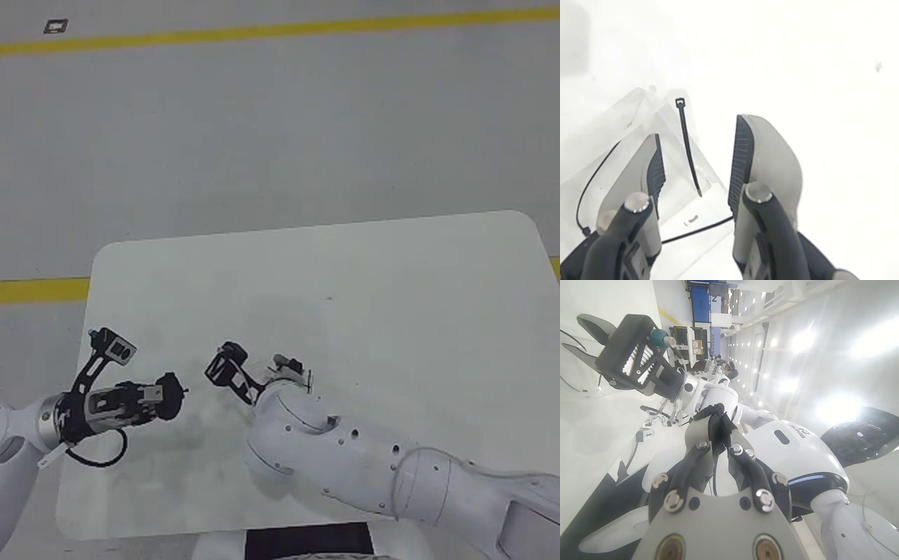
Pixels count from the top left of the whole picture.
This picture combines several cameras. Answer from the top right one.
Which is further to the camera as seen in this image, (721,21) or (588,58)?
(721,21)

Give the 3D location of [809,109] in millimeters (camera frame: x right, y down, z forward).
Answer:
(68, -28, 237)

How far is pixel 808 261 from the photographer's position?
0.252 ft

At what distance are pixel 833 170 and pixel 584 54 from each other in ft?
0.825

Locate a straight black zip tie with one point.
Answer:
(688, 149)

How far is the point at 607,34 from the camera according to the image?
5.42 inches

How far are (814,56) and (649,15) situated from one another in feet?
0.452

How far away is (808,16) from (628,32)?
138 millimetres

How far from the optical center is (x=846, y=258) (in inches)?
13.74

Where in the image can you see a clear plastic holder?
(645, 105)

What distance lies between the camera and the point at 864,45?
0.246 metres

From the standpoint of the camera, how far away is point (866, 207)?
0.335 m

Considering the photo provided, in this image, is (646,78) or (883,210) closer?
(646,78)

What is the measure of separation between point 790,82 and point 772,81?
19mm

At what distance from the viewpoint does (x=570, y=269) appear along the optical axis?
6.9 centimetres

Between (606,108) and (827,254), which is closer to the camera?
(606,108)

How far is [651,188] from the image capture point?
0.096m

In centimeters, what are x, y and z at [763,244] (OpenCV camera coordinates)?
(0.9, 3.0, 7.6)

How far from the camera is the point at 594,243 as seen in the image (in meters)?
0.072
